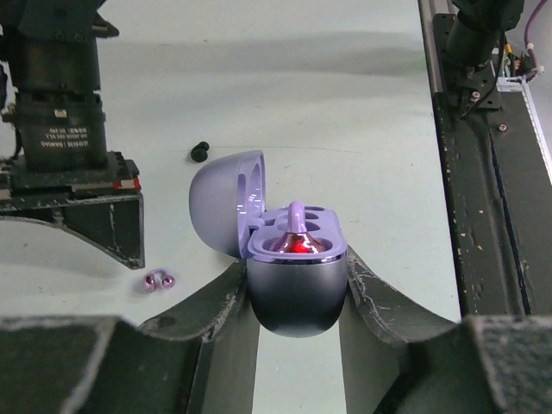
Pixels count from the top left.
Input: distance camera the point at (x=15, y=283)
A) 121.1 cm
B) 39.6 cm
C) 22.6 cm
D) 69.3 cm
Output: B)
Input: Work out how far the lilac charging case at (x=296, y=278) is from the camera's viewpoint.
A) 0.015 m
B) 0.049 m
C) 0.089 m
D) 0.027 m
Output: C)
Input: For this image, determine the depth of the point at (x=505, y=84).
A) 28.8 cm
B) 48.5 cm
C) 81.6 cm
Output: B)
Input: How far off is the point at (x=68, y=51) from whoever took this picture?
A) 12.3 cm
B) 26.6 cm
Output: B)
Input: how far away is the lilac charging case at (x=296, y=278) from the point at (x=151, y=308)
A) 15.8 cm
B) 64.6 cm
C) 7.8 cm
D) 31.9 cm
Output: D)
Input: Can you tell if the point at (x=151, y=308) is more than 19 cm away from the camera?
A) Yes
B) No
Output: A)
